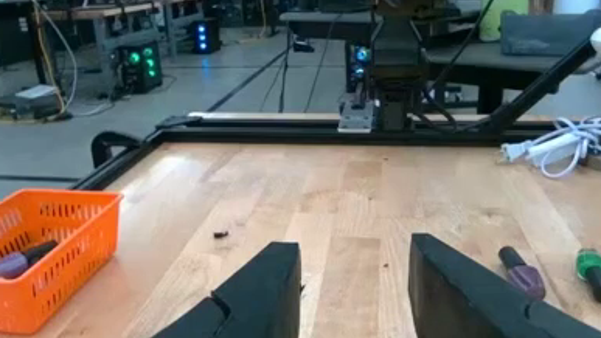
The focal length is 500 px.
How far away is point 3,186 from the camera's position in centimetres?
248.6

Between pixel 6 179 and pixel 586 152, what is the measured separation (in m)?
2.710

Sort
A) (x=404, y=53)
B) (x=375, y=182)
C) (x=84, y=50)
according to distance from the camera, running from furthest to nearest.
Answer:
(x=84, y=50) > (x=404, y=53) > (x=375, y=182)

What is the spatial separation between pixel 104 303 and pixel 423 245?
375 mm

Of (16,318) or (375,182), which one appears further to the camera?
(375,182)

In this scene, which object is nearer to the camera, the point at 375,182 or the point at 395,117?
the point at 375,182

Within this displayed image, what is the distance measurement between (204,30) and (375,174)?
4.185m

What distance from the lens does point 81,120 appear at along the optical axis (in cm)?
351.0

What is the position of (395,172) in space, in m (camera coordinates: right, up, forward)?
(0.123, -0.005, 0.650)

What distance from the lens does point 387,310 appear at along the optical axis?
1.276ft

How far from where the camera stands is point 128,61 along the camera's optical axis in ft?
12.478

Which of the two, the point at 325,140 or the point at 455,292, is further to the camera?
the point at 325,140

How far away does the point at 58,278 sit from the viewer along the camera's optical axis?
0.391m

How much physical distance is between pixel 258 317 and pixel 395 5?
42.5 cm

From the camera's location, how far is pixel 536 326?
0.216 ft

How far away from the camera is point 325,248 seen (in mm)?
481

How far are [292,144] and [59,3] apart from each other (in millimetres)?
3470

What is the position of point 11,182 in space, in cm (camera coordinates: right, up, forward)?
(-146.1, -6.6, 254.4)

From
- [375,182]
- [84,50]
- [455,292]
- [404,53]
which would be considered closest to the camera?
[455,292]

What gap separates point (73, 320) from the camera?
39.4 cm

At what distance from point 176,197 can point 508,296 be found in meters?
0.557

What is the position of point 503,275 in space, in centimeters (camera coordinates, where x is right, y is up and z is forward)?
(17.4, -9.1, 42.8)

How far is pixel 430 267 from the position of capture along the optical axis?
0.090 m
